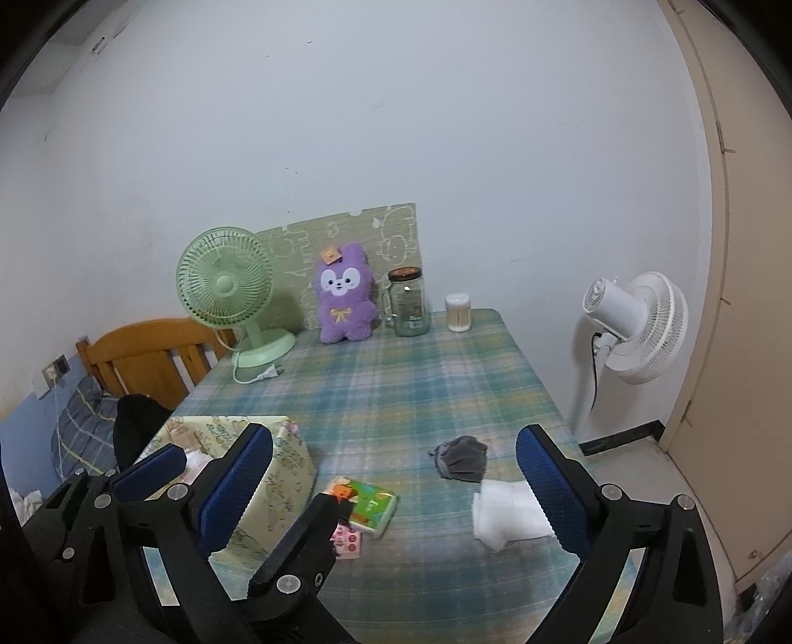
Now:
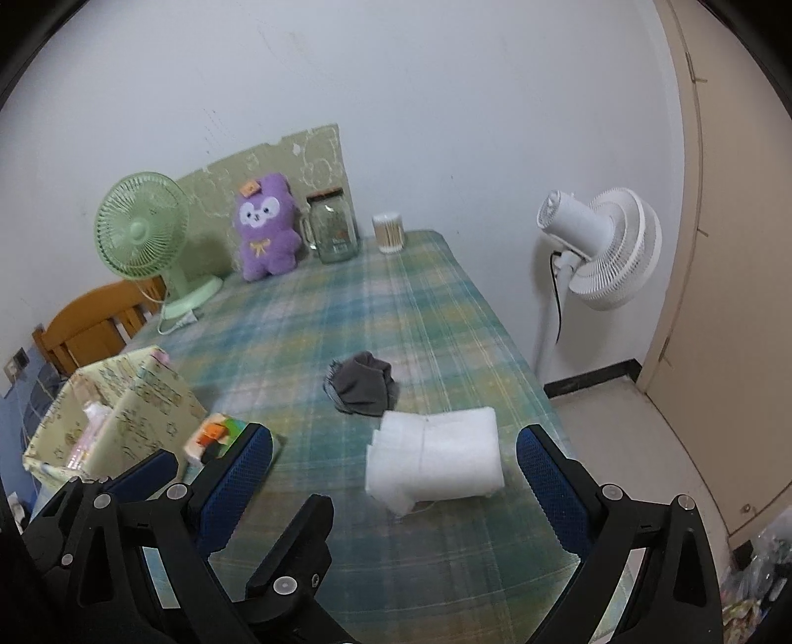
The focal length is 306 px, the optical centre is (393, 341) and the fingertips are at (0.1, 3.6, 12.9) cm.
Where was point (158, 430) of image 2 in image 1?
[290, 489]
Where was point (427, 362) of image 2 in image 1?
[505, 440]
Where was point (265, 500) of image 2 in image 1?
[387, 545]
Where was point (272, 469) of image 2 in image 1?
[390, 521]
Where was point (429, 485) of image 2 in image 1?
[518, 529]
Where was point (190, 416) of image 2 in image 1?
[308, 475]
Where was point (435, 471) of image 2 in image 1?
[522, 520]
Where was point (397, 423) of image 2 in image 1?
[493, 488]
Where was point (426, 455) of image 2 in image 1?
[516, 510]
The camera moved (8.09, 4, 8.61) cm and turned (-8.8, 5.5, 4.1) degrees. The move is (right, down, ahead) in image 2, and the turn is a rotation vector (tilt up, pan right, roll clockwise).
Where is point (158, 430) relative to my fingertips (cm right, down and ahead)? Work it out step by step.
In image 1: (290, 489)
Lens distortion: too large to triangulate
Depth ≈ 20.0 cm
Right of the camera ≈ -20.5 cm
Down from the camera ≈ 7.7 cm
From the fingertips = (right, down, depth) - fingertips = (-20.5, 7.7, 20.0) - (0.1, 3.6, 12.9) = (-20.6, 4.1, 7.1) cm
Would the fingertips close on that exact spot? no
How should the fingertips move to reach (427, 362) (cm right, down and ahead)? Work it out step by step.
In image 1: (505, 440)
Lens distortion: too large to triangulate
Depth ≈ 30.0 cm
Right of the camera = (x - centre x) × depth / focal length = (427 - 393) × 30.0 / 306 = 3.3 cm
Down from the camera = (y - centre y) × depth / focal length = (362 - 341) × 30.0 / 306 = 2.1 cm
From the fingertips = (right, down, depth) - fingertips = (3.3, 2.1, 30.0) - (0.1, 3.6, 12.9) = (3.2, -1.5, 17.1) cm
Would the fingertips close on that exact spot? no
